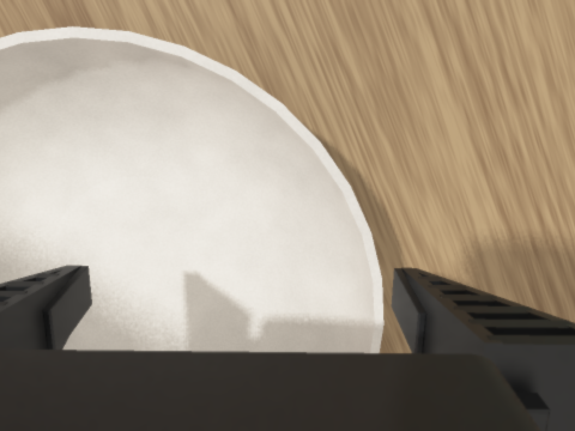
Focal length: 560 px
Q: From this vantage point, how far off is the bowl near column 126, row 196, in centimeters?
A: 22.3 centimeters
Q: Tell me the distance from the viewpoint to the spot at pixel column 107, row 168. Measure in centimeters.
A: 21.9 centimeters
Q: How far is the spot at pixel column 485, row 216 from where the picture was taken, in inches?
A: 8.9 inches
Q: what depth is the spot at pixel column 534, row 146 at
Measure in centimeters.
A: 21.8 centimeters
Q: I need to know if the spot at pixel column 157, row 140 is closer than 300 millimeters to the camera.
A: yes
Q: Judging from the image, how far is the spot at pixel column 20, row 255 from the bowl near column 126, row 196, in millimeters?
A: 54 millimeters
